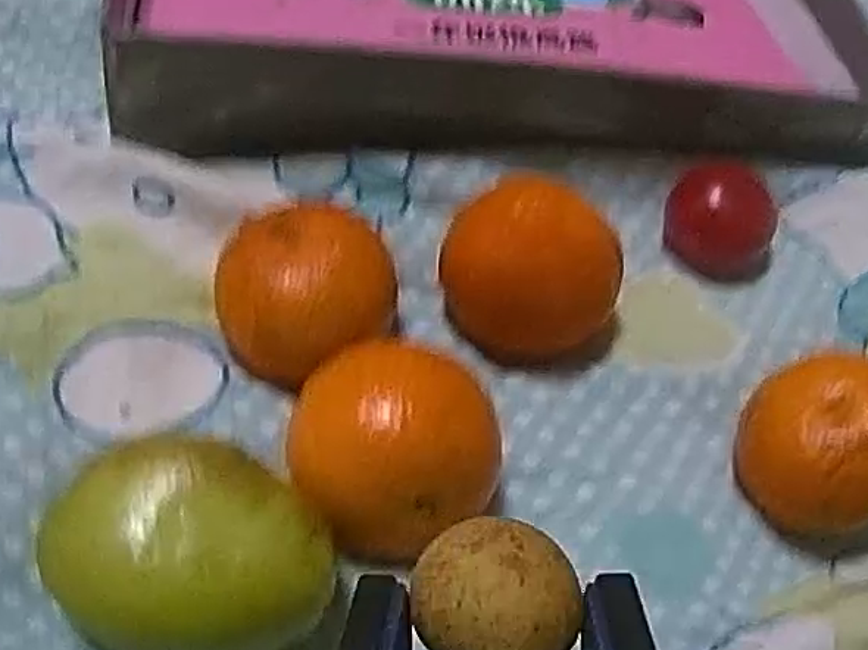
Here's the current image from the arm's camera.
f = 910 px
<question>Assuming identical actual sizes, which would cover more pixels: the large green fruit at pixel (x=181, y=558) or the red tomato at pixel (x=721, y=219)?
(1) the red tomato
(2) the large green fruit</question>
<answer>2</answer>
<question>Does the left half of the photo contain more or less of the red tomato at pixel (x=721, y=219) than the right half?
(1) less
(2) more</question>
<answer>1</answer>
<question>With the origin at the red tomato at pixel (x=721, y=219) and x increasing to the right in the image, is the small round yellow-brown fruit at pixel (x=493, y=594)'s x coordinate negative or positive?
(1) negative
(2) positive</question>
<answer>1</answer>
